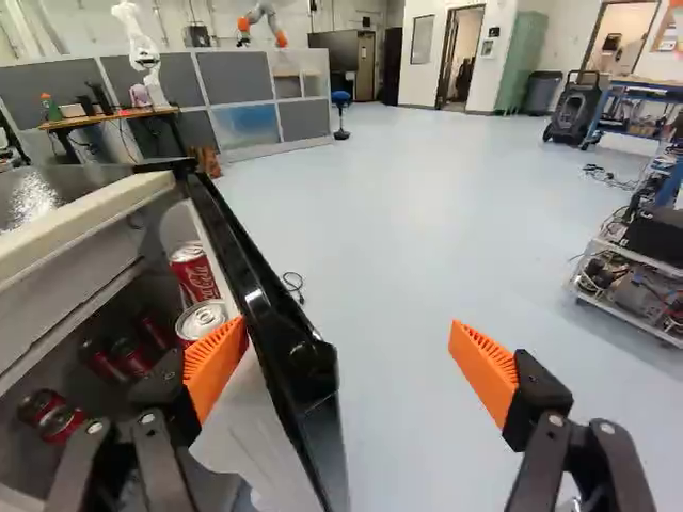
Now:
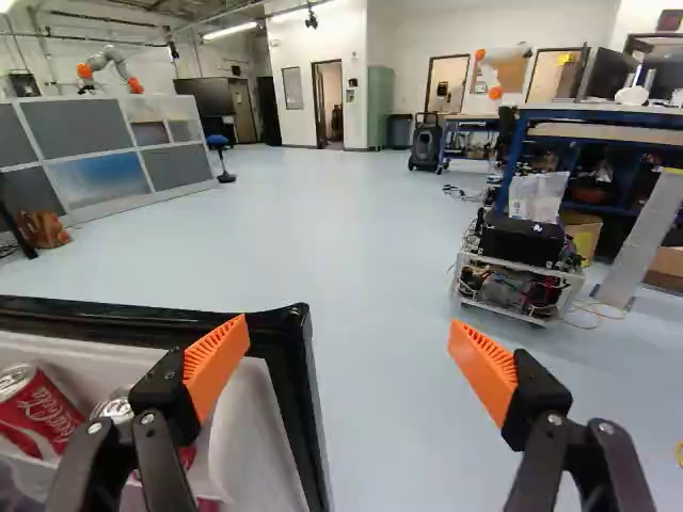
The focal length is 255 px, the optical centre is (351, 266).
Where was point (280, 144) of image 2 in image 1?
[395, 103]
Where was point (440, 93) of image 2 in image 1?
[607, 47]
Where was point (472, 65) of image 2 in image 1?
[661, 14]
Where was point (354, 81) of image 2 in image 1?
[496, 30]
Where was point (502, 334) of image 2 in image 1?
[620, 343]
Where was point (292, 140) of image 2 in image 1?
[409, 99]
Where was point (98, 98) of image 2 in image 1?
[251, 51]
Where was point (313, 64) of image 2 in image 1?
[450, 11]
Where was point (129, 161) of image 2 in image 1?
[268, 112]
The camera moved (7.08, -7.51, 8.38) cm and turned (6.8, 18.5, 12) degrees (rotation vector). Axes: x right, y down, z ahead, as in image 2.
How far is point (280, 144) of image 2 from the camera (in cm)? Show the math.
In image 1: (395, 103)
Lens distortion: small
Corrected for the turn = (395, 103) rotated by (-6.8, -18.5, -12) degrees = (282, 144)
Shift in x = 282 - 280 = 2 px, too small to triangulate
Depth by eye: about 890.4 cm
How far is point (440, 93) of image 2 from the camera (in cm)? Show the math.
In image 1: (607, 47)
Lens distortion: too large to triangulate
Depth by eye: about 673.9 cm
